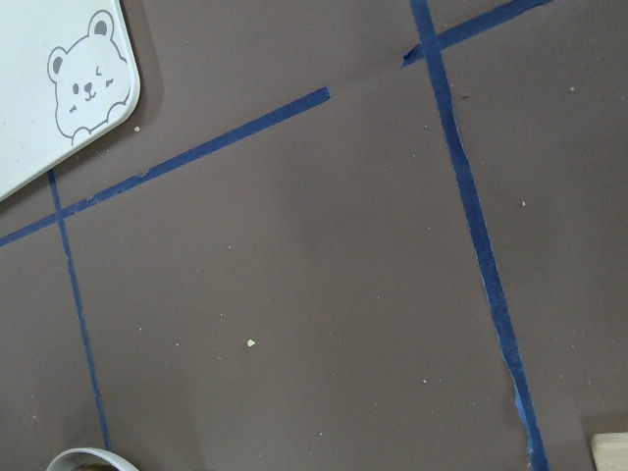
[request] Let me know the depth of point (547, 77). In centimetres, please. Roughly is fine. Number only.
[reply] 25
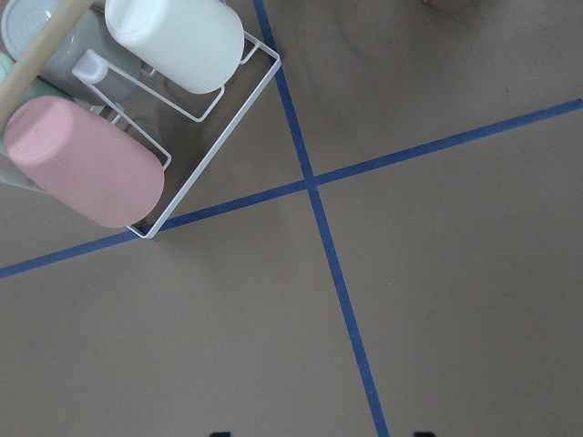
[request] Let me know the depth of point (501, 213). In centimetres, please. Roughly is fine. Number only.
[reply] 40
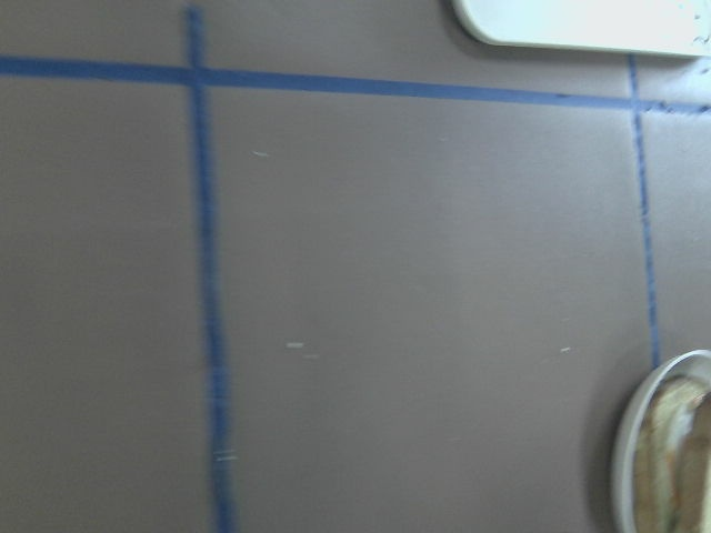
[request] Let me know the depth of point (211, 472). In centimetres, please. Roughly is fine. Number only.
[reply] 27
